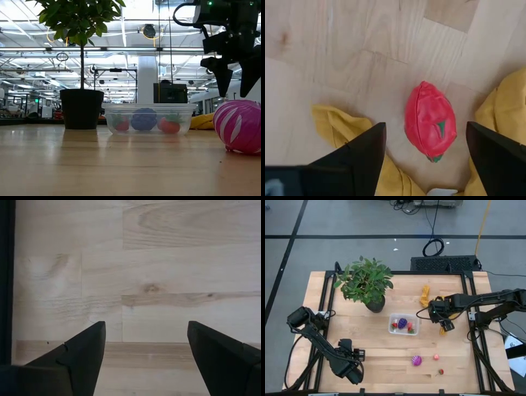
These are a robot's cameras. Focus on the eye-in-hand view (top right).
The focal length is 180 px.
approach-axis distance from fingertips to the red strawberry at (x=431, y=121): 34 millimetres
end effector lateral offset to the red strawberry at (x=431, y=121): 8 millimetres right
